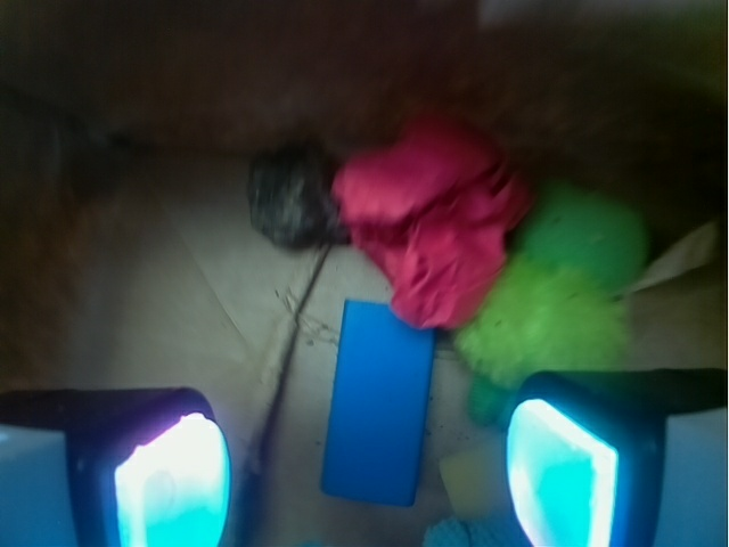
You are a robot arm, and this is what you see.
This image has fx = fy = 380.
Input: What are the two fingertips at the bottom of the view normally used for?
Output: Gripping and picking up objects.
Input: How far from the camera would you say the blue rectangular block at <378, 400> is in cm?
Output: 11.4 cm.
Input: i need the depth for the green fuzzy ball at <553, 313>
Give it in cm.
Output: 8.9 cm.
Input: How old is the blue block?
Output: The photo can't show its age.
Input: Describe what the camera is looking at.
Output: The camera looks down past two glowing gripper fingertips at a dim, brownish surface with a mix of small items. A flat blue block lies near the middle, with crumpled pinkish-red material, a dark crumpled lump and fuzzy green objects beyond it. A thin stick-like object lies to the left of the block.
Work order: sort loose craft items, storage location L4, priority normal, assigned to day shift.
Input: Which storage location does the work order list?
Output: The work order lists storage location L4.
